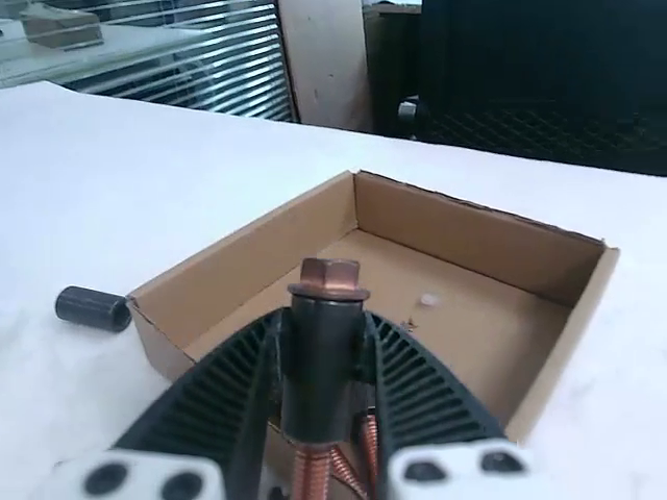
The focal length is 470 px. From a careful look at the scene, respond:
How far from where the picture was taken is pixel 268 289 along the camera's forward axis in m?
0.266

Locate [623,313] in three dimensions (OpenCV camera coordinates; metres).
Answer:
(0.151, 0.034, 0.257)

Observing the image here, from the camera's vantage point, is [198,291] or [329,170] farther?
[329,170]

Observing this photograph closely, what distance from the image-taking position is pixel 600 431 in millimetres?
196

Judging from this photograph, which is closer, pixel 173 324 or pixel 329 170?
pixel 173 324

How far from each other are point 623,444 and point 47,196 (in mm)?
394

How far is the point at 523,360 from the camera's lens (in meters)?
0.226

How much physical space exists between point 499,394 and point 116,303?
7.30 inches

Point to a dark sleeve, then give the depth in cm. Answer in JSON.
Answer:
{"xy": [321, 359], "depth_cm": 12.3}

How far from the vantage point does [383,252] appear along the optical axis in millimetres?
301

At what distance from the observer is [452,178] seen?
1.302 feet

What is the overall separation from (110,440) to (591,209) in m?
0.341

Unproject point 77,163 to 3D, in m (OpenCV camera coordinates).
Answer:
(-0.232, -0.075, 0.407)

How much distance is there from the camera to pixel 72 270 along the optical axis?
0.912 ft

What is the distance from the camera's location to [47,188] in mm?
367

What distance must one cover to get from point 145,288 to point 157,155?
0.255 meters

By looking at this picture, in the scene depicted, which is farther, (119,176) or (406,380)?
(119,176)

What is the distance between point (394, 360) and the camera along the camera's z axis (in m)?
0.105
